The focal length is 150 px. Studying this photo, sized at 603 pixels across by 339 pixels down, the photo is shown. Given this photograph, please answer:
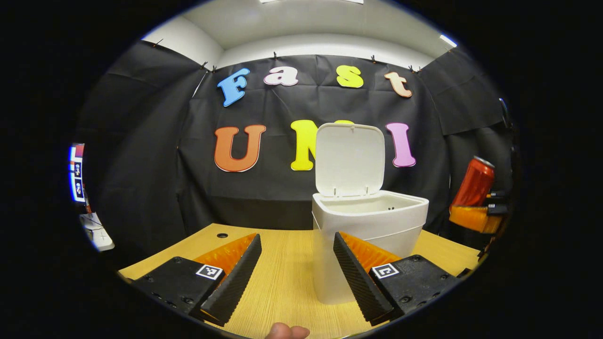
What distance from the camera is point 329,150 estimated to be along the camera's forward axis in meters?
0.344

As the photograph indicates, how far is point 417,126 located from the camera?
659 mm

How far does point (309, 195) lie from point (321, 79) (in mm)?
795

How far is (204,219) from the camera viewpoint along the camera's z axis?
2.298ft

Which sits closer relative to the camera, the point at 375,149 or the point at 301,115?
the point at 375,149

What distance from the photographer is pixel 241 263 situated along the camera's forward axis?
0.272ft

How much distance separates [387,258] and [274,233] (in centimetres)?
64.0

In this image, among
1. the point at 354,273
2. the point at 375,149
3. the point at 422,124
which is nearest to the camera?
the point at 354,273

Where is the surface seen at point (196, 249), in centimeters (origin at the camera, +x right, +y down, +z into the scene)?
(-38.0, 32.1, 38.4)

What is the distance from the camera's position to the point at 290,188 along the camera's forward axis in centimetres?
70.8

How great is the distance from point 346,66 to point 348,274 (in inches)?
47.65

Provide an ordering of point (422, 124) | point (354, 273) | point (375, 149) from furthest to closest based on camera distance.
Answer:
1. point (422, 124)
2. point (375, 149)
3. point (354, 273)

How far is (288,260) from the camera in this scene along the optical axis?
1.377 feet

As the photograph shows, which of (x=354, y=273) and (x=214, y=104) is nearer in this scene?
(x=354, y=273)

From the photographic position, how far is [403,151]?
0.696m

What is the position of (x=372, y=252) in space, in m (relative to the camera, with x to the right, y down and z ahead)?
(0.060, 0.075, 0.097)

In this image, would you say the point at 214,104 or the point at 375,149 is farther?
the point at 214,104

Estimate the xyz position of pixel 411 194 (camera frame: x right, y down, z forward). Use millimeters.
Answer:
(641, 139, 680)

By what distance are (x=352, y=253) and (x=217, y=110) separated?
0.973m

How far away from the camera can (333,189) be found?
1.155 ft

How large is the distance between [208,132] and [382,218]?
35.67 inches

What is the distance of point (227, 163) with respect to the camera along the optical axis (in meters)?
0.721

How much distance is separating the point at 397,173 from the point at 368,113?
44.0 centimetres
